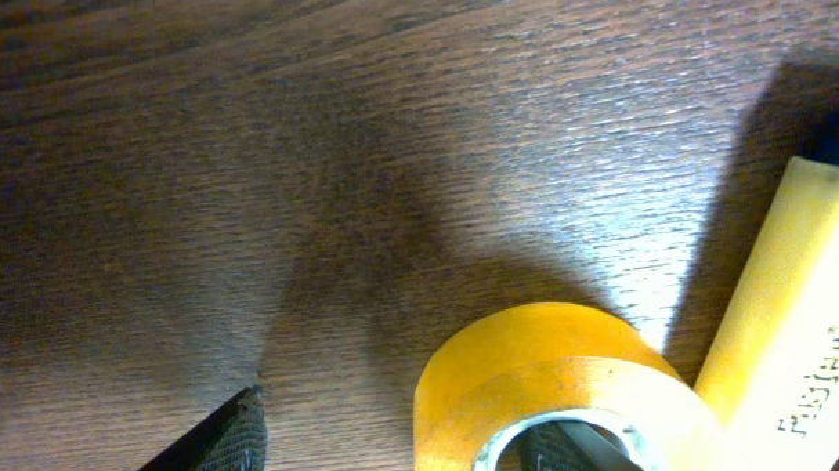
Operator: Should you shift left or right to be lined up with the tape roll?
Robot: right
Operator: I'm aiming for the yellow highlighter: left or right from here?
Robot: right
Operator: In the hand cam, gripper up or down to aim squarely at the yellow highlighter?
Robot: up
